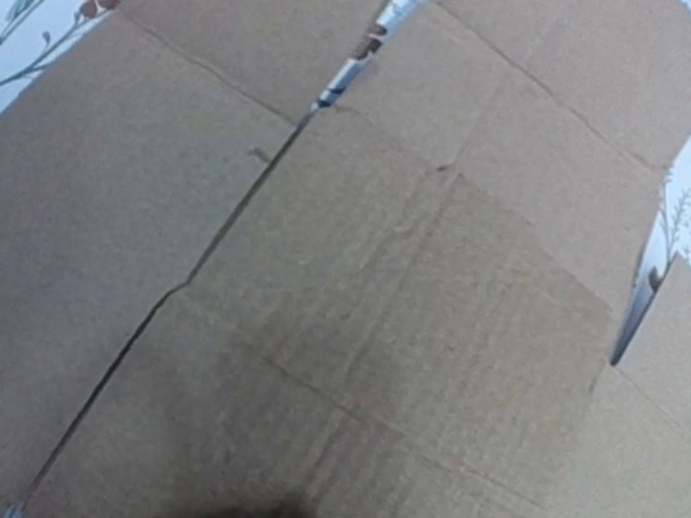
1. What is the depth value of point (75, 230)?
~0.101 metres.
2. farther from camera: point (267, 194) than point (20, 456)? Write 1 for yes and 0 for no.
1
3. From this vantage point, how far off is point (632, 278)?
~0.144 metres.
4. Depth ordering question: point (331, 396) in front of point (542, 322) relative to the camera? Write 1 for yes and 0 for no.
1
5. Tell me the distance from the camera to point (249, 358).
~0.103 metres.
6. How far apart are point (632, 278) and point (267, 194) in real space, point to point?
~0.111 metres.
